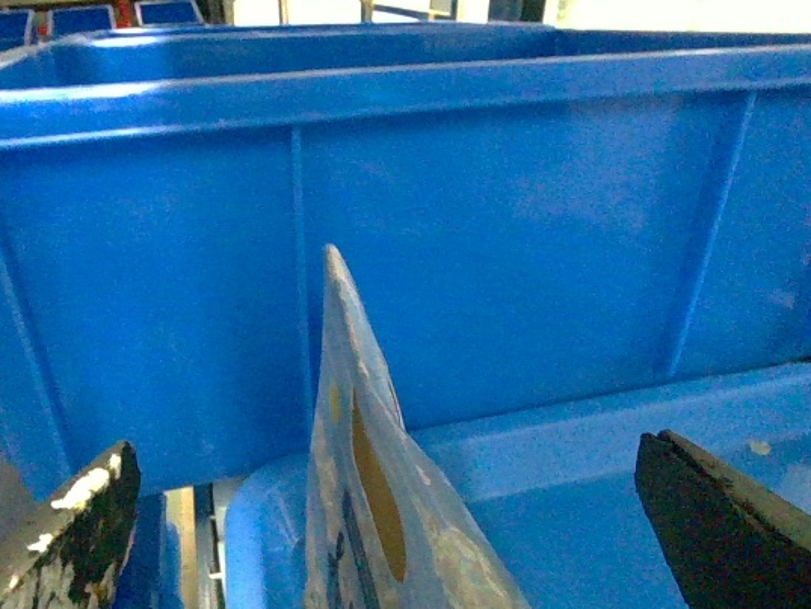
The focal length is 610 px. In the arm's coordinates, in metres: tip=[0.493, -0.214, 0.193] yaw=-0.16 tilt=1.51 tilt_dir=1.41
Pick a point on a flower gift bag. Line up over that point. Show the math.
Flower gift bag: at (378, 565)
Where the gripper would land: (395, 467)
Offset right in the picture ≈ -0.002 m
Offset up in the picture ≈ 0.002 m
Picture right, in the arm's axes = (cos(yaw), sin(yaw)) = (cos(-0.16), sin(-0.16)) = (0.987, -0.159)
Picture up, in the arm's axes = (-sin(yaw), cos(yaw)) = (0.159, 0.987)
Move = offset right × picture right + offset up × picture up = -0.002 × (0.987, -0.159) + 0.002 × (0.159, 0.987) = (-0.002, 0.002) m
New position = tip + move = (0.493, -0.214) + (-0.002, 0.002) = (0.491, -0.212) m
Distance to move = √((-0.002)² + 0.002²) = 0.003 m
Lined up to begin with (within 0.02 m)? 0.003 < 0.02, so yes
